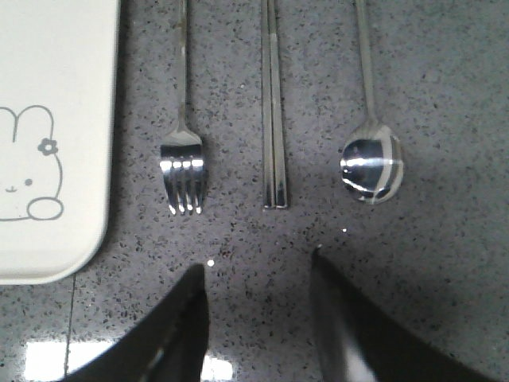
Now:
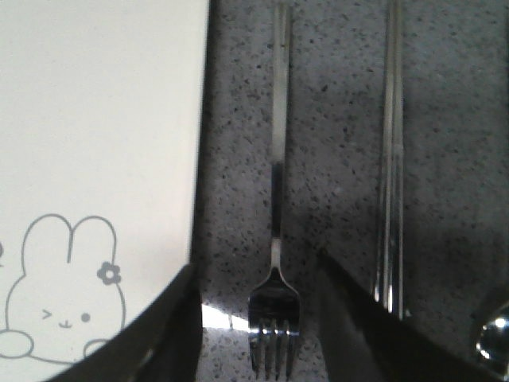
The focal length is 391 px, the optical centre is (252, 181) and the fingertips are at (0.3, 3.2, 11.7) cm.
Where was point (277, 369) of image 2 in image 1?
[191, 204]
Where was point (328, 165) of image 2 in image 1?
[223, 55]
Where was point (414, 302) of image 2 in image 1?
[295, 145]
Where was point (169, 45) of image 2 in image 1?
out of view
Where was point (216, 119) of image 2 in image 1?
[133, 30]
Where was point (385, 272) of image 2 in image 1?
[270, 123]
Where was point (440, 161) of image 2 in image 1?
[306, 45]
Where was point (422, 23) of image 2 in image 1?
out of view
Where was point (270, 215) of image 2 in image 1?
[179, 95]
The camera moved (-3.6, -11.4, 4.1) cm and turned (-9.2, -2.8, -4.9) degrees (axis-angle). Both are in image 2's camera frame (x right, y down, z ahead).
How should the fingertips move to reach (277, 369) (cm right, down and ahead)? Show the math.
In image 1: (191, 204)
Lens distortion: small
With the camera's turn undone = (191, 204) rotated by (9.2, 2.8, 4.9) degrees = (211, 137)
Shift in y = 137 - 369 = -232 px
Pixels from centre = 137 - 181 = -44 px
Depth = (focal length · move down - pixels from centre · move ahead) / shift = (391 · (-11.4) - (-44) · 4.1) / (-232) = (-4457.4 - (-180.4)) / (-232) = -4277 / (-232) = 18.4 cm
Right of the camera = (x - centre x) · depth / focal length = (277 - 252) · 18.4 / 391 = 1.2 cm
Down from the camera = (y - centre y) · depth / focal length = (369 - 181) · 18.4 / 391 = 8.8 cm
From the fingertips = (right, down, depth) - fingertips = (1.2, 8.8, 18.4) - (0.3, 3.2, 11.7) = (0.9, 5.6, 6.7) cm
Between the fingers? no
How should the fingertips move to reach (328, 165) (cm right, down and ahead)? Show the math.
In image 1: (223, 55)
Lens distortion: small
With the camera's turn undone = (223, 55) rotated by (9.2, 2.8, 4.9) degrees = (255, -20)
Shift in y = -20 - 165 = -185 px
Pixels from centre = -20 - 181 = -201 px
Depth = (focal length · move down - pixels from centre · move ahead) / shift = (391 · (-11.4) - (-201) · 4.1) / (-185) = (-4457.4 - (-824.1)) / (-185) = -3633.3 / (-185) = 19.6 cm
Right of the camera = (x - centre x) · depth / focal length = (328 - 252) · 19.6 / 391 = 3.8 cm
Down from the camera = (y - centre y) · depth / focal length = (165 - 181) · 19.6 / 391 = -0.8 cm
From the fingertips = (right, down, depth) - fingertips = (3.8, -0.8, 19.6) - (0.3, 3.2, 11.7) = (3.5, -4.0, 7.9) cm
Between the fingers? no
